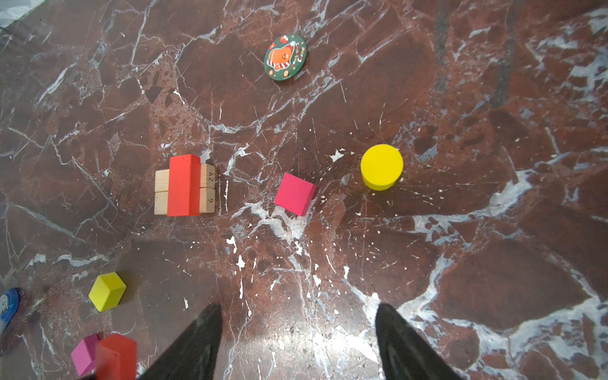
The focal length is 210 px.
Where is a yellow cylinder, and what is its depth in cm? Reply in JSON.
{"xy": [383, 160], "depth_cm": 16.3}
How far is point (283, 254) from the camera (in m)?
0.213
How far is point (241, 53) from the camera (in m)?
0.255
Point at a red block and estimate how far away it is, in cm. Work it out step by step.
Pixel: (296, 190)
Opposite edges: (279, 188), (310, 201)
Size in pixels = √((310 - 279)² + (201 - 188)²) = 34 px
Physical size ≈ 3.2 cm
Depth = focal length · physical size / size in pixels = 210 · 3.2 / 34 = 19.8 cm
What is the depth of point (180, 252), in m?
0.254
